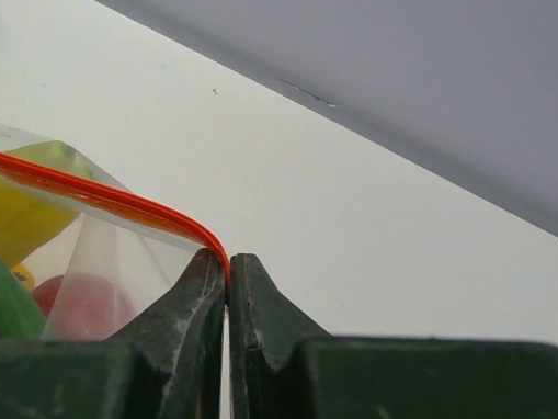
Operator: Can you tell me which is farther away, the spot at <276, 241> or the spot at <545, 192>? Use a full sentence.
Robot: Measured from the camera, the farther of the spot at <276, 241> and the spot at <545, 192> is the spot at <545, 192>.
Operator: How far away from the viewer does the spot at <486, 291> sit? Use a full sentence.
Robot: By my estimate, the spot at <486, 291> is 22 in from the camera.
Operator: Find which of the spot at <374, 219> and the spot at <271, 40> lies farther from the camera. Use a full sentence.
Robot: Comparing how far the spot at <374, 219> and the spot at <271, 40> are from the camera, the farther is the spot at <271, 40>.
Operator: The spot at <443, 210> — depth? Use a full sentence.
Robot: The range from the camera to the spot at <443, 210> is 25 in.
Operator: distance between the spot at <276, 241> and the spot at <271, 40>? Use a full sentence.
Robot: The estimated distance from the spot at <271, 40> to the spot at <276, 241> is 14 in.
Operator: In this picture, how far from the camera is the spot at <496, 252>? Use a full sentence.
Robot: The camera is separated from the spot at <496, 252> by 24 in.
